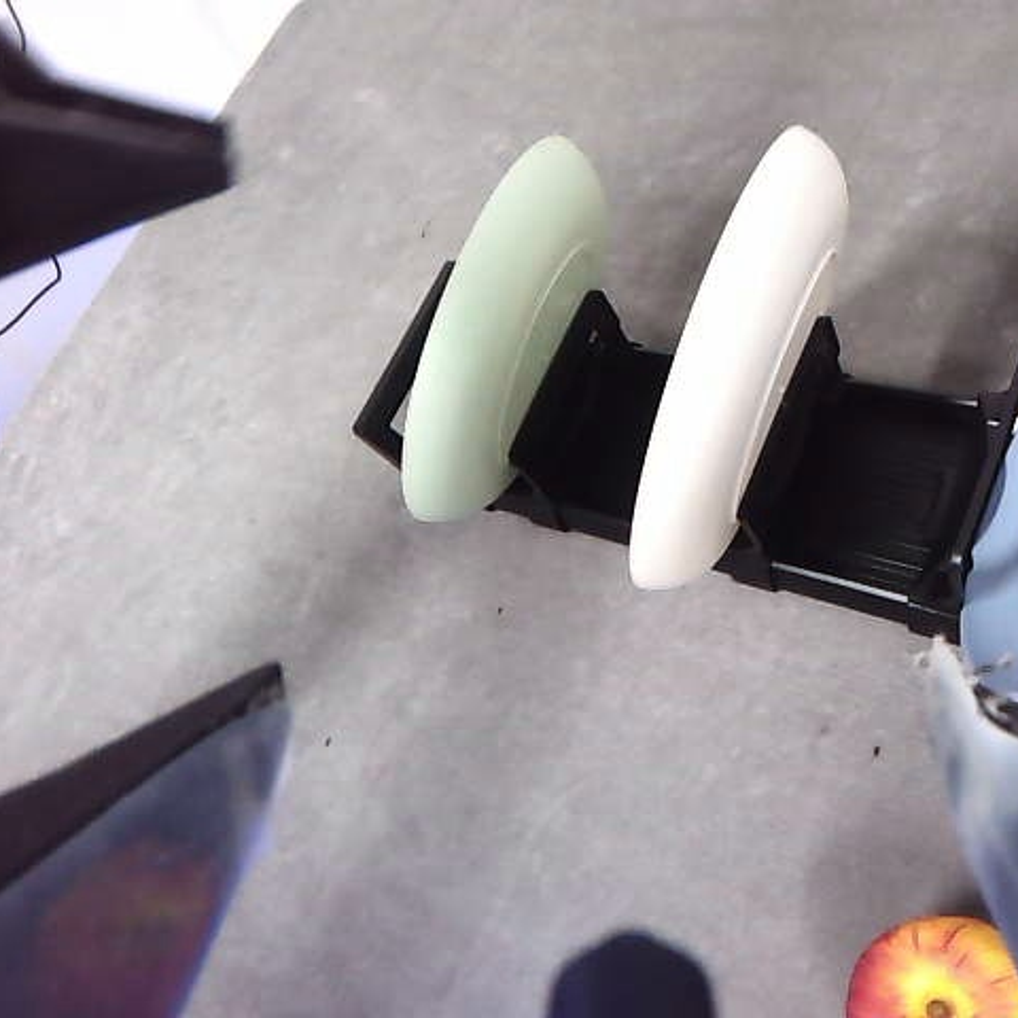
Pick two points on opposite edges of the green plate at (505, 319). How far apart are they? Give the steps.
Physical size ≈ 17.9 cm
Edge pixels: (419, 518), (580, 151)
Apparent size = √((580 − 419)² + (518 − 151)²) = 401 px
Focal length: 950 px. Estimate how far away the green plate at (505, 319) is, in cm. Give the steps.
Distance from the camera = focal length × physical size / apparent size = 950 × 17.9 / 401 = 42.4 cm
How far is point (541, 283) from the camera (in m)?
0.42
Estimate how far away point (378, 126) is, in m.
0.80
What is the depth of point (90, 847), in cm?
8.3
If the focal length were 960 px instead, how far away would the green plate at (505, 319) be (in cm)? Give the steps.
Distance from the camera = focal length × physical size / apparent size = 960 × 17.9 / 401 = 42.9 cm
